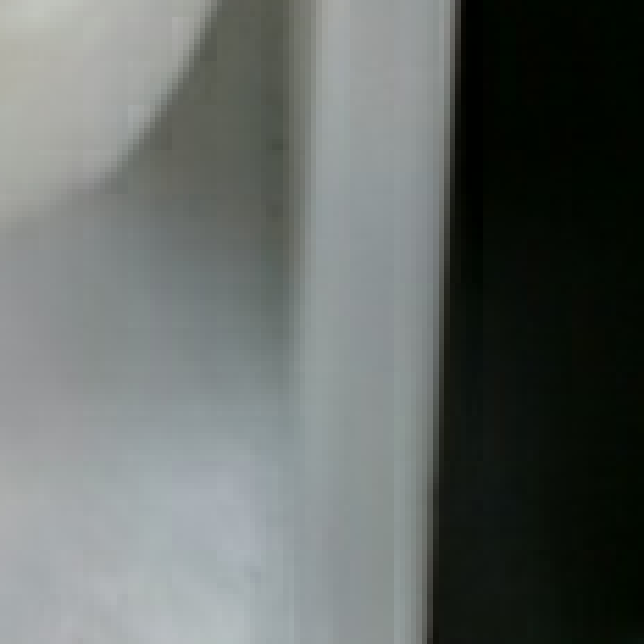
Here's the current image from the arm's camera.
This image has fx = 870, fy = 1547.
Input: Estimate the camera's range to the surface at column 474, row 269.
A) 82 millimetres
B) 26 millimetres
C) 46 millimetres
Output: A)
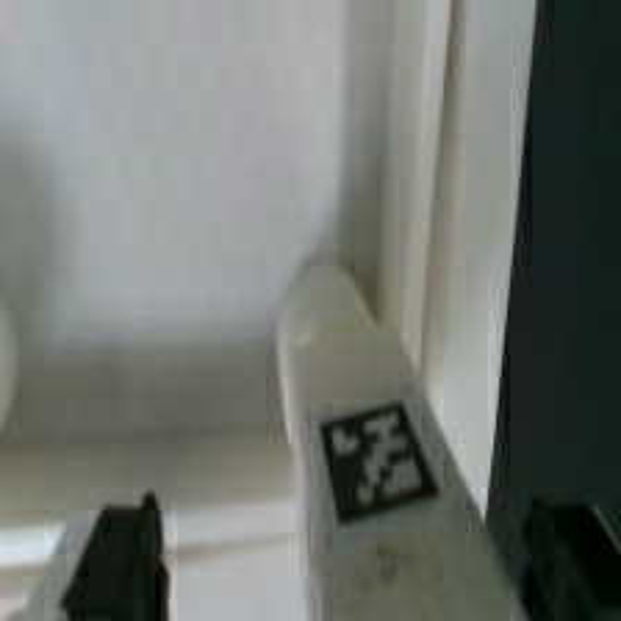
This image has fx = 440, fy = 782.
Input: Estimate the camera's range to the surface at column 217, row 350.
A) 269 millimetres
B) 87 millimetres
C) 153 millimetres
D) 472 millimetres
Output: C)
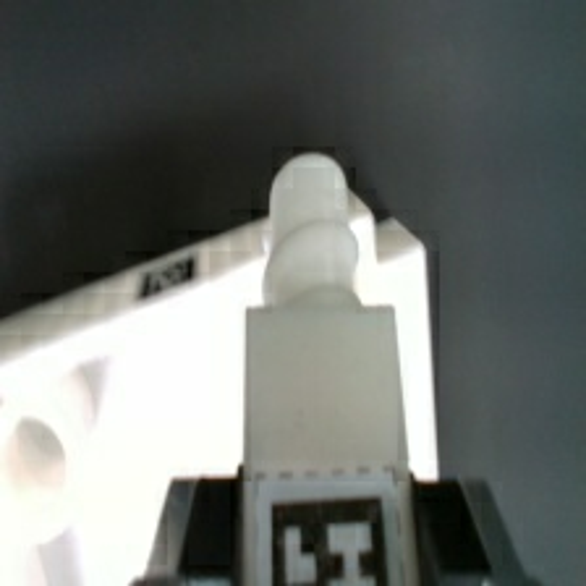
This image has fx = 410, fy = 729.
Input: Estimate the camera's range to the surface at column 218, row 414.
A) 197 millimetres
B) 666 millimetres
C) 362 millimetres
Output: A)
